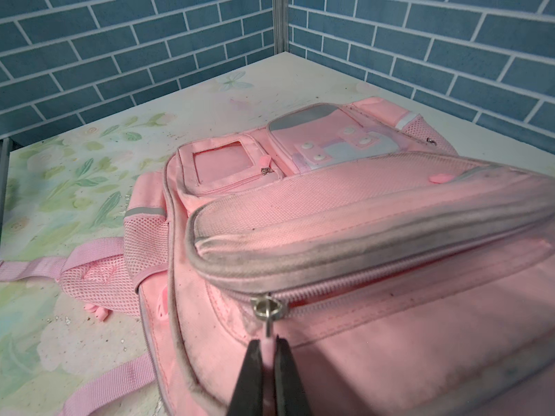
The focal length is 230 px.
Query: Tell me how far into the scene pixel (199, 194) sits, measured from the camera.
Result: 0.232 m
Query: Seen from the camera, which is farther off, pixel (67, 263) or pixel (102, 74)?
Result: pixel (102, 74)
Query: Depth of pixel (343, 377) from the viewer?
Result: 0.098 m
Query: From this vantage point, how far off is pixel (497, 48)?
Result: 0.392 m
